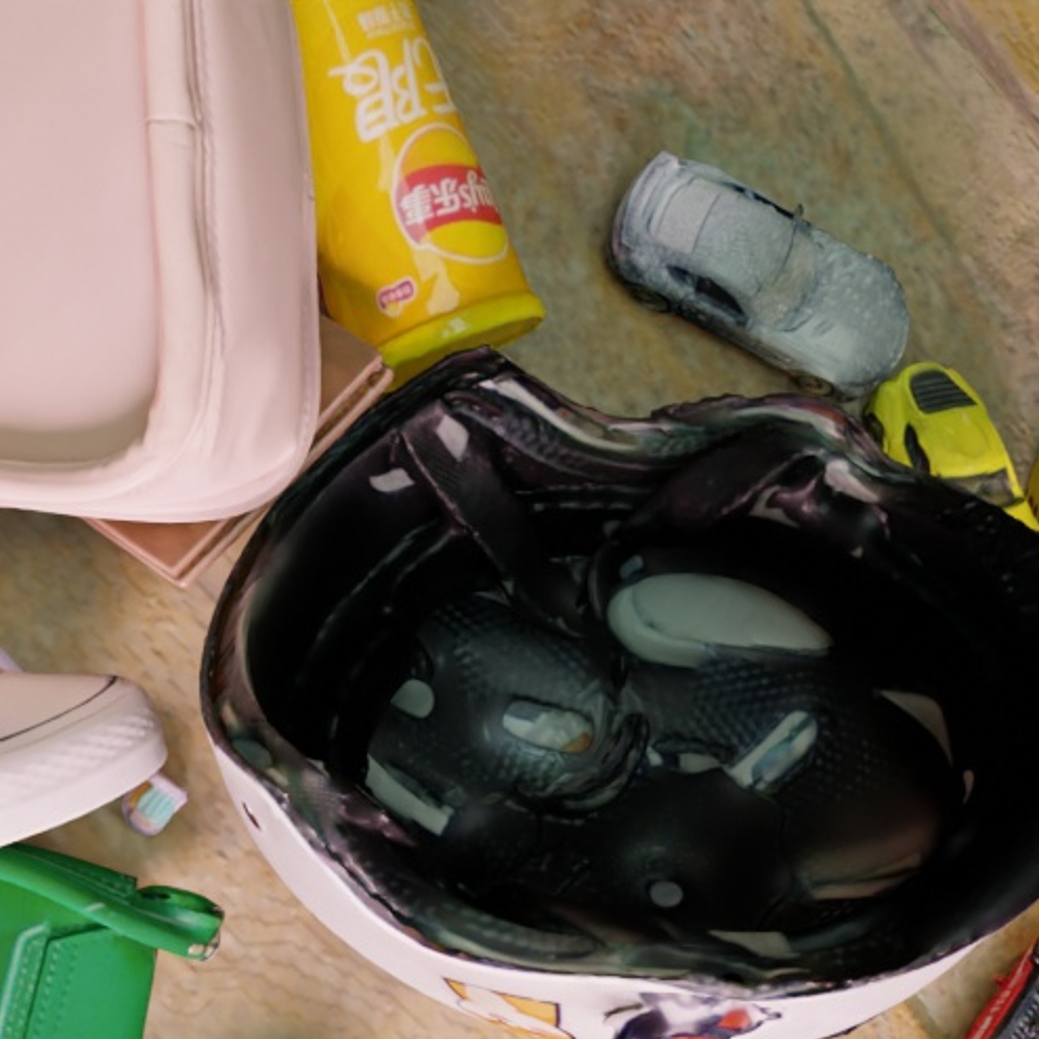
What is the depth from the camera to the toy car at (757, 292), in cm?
71.8
